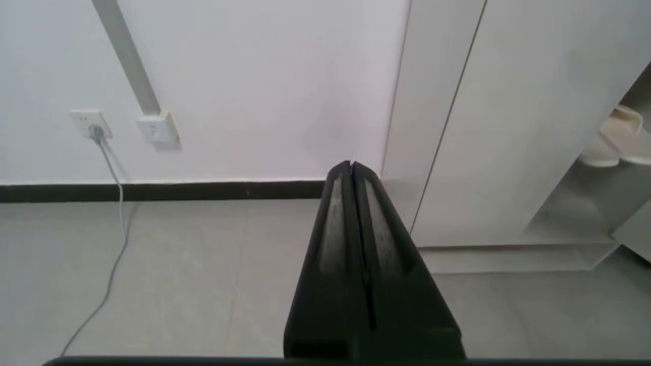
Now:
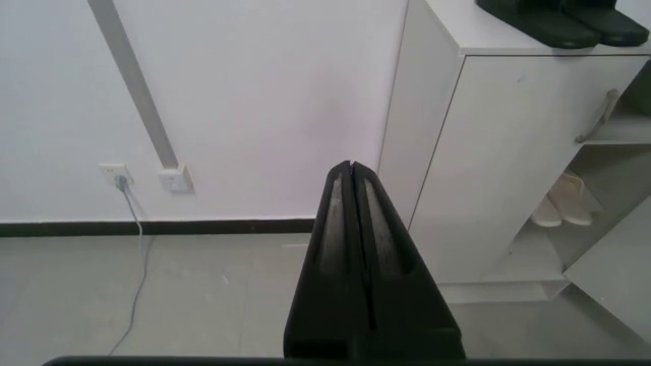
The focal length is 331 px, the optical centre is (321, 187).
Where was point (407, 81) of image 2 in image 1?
out of view
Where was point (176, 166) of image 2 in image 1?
[158, 112]
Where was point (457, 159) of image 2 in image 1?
[501, 49]
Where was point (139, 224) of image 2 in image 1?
[121, 187]
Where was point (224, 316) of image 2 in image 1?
[214, 288]
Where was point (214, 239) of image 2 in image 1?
[205, 206]
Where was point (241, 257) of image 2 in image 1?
[235, 225]
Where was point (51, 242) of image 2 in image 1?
[22, 209]
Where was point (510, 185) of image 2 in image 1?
[563, 96]
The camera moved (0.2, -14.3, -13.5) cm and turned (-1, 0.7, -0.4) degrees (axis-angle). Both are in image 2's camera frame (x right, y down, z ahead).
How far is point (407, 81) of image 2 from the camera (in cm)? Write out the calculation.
Same point in image 1: out of view, so can't triangulate
Depth ≈ 67.5 cm
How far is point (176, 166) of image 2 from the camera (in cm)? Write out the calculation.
Same point in image 1: (158, 112)
Lens distortion: small
Without the rotation = (158, 112) rotated by (1, -0.7, 0.4) degrees = (153, 104)
Parallax in y = 104 - 166 = -62 px
Pixels from centre = 104 - 187 = -83 px
Depth = (focal length × move down - pixels from centre × move ahead) / parallax = (331 × (-14.3) - (-83) × (-13.5)) / (-62) = (-4733.3 - 1120.5) / (-62) = -5853.8 / (-62) = 94.4 cm
